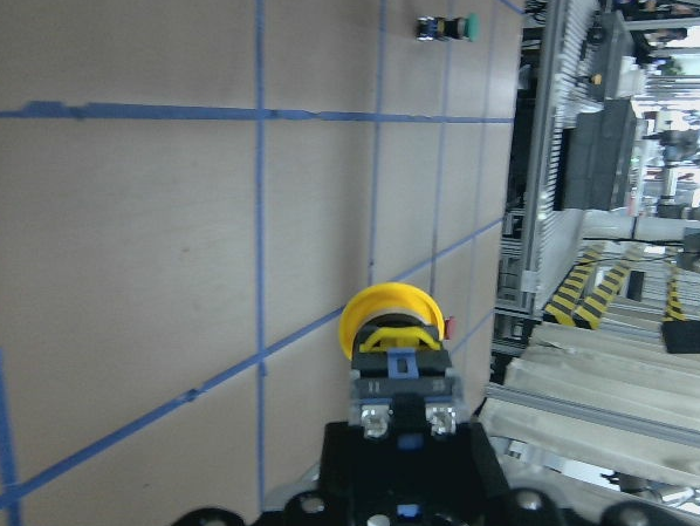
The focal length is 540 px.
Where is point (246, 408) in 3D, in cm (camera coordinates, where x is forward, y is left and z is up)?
(55.3, 10.5, -14.7)

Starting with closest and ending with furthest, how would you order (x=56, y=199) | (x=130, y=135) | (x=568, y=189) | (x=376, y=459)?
(x=376, y=459) → (x=56, y=199) → (x=130, y=135) → (x=568, y=189)

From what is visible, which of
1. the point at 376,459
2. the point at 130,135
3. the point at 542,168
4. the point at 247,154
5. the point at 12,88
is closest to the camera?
the point at 376,459

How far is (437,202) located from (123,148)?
0.643m

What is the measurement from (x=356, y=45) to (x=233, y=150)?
0.246 meters

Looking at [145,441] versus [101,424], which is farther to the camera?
[145,441]

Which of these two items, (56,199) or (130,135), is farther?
(130,135)

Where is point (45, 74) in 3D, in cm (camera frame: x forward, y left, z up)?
(33.2, 18.5, 11.4)

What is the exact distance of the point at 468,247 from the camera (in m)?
1.147

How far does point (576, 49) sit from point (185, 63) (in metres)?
1.891

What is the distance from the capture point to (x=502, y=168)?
4.251 ft

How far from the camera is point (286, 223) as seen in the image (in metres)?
0.568

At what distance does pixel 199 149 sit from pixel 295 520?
387 millimetres

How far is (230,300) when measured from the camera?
50.7cm

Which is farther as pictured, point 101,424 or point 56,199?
point 101,424

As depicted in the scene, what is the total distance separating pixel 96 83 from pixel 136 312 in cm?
16.5

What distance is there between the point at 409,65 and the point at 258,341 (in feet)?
1.491

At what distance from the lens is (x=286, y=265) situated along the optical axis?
0.578 meters

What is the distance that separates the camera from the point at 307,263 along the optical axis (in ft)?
2.008

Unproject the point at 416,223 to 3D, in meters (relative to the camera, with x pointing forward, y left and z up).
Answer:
(0.874, -0.107, 0.064)

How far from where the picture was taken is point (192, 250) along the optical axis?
18.05 inches

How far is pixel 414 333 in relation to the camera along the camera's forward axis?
16.2 centimetres

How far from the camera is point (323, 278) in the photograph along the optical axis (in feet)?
2.132
